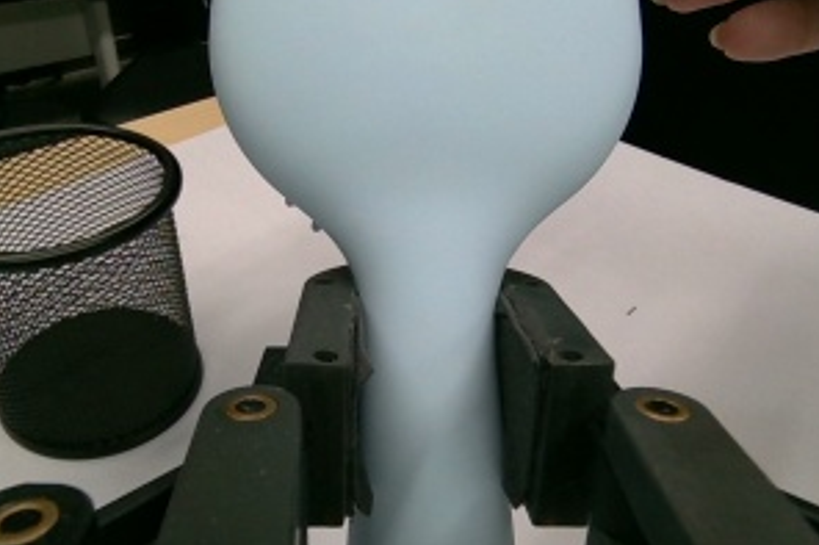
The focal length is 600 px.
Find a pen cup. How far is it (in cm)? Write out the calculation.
Location: (29, 214)
Edge pixels: (20, 131), (57, 456)
Span in the image = sqrt((57 - 20)^2 + (456 - 131)^2) = 327 px
True span: about 12.3 cm
Depth = focal length * true span / span in the image = 600 * 12.3 / 327 = 22.6 cm
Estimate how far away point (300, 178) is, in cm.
9.9
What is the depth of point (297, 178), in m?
0.099
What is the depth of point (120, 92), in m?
1.004
